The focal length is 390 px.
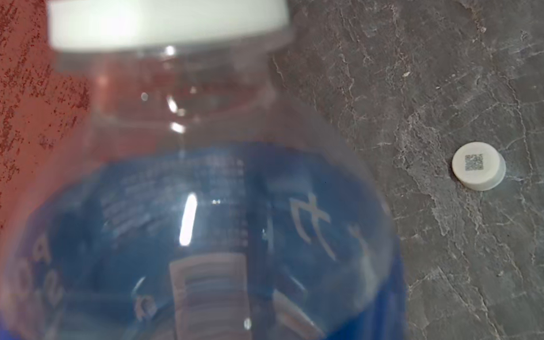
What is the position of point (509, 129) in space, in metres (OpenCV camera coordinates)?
(0.163, -0.028, 0.293)

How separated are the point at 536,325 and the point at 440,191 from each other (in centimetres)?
9.2

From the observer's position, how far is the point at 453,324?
279 mm

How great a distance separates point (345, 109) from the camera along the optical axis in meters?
0.39

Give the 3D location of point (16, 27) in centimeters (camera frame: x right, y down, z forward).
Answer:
(-39.0, -20.1, 53.0)

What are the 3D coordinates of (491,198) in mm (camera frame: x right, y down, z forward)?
(146, 16, 287)

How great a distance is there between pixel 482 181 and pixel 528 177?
26mm

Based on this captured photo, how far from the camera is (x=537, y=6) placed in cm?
30.6

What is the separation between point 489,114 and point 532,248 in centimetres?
9.2

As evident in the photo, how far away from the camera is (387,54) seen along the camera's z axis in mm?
381

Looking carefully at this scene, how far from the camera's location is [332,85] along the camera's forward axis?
1.356 feet

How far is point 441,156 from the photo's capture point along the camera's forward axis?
317mm

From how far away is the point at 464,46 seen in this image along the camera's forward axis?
1.094ft

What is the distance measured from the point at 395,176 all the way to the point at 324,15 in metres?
0.22

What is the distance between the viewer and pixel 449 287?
28.7cm

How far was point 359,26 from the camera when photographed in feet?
1.36
